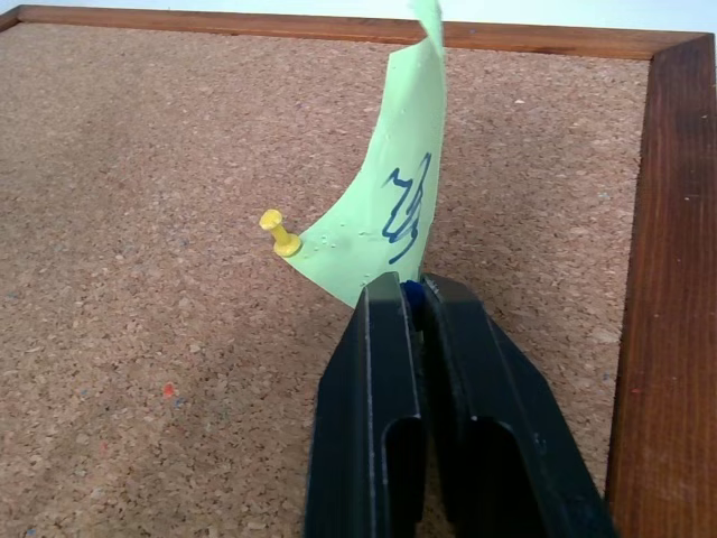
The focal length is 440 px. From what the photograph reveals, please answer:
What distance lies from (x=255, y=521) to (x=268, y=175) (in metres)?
0.104

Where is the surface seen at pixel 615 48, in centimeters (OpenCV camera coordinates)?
(9.9, -8.3, 16.5)

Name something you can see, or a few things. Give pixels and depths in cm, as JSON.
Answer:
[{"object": "small blue pushpin", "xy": [413, 296], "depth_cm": 9.7}, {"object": "yellow pushpin", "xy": [278, 234], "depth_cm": 11.8}]

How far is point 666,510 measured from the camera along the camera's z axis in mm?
74

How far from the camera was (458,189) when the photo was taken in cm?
13.2

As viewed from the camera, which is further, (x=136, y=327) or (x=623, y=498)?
(x=136, y=327)

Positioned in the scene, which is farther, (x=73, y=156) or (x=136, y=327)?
(x=73, y=156)

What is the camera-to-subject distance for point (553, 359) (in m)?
0.095

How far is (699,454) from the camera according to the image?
0.079m

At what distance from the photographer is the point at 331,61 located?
19.4cm

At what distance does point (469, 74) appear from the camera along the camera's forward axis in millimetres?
171

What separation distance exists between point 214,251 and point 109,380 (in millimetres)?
44

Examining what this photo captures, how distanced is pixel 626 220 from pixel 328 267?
8.0 cm

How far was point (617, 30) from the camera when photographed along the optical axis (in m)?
0.171

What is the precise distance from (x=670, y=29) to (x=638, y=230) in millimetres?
118

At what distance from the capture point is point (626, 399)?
0.087 meters

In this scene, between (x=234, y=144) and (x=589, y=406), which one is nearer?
(x=589, y=406)

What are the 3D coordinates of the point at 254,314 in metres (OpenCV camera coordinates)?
(-0.025, 0.012, 0.114)
